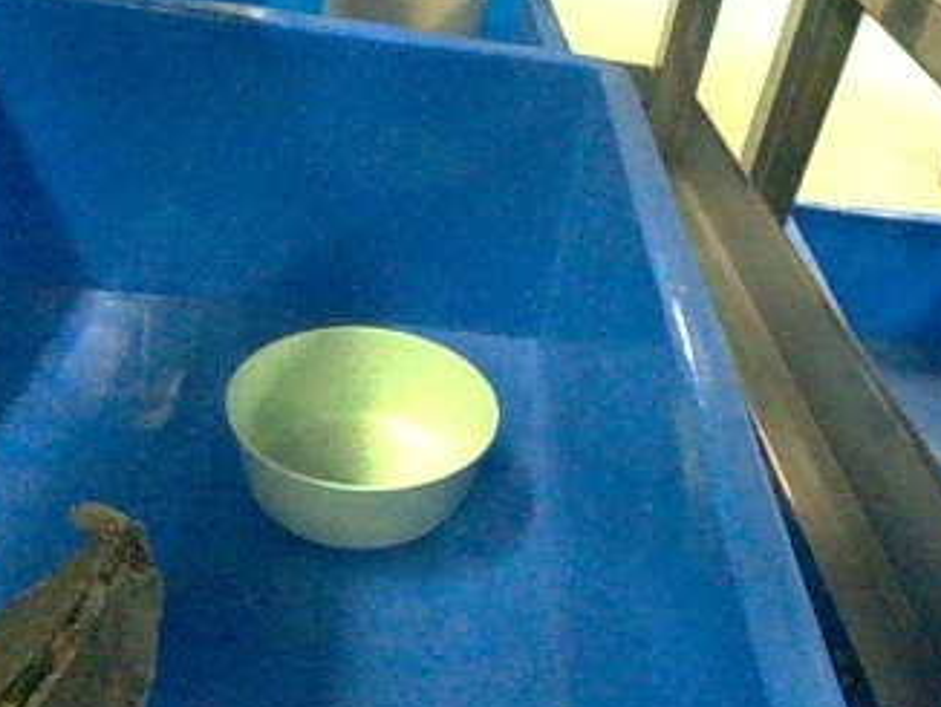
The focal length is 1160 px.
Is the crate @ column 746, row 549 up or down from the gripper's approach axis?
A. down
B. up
A
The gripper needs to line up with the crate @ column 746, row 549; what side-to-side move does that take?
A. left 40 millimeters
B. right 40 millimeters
B
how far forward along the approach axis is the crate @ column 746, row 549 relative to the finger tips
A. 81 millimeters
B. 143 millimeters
B
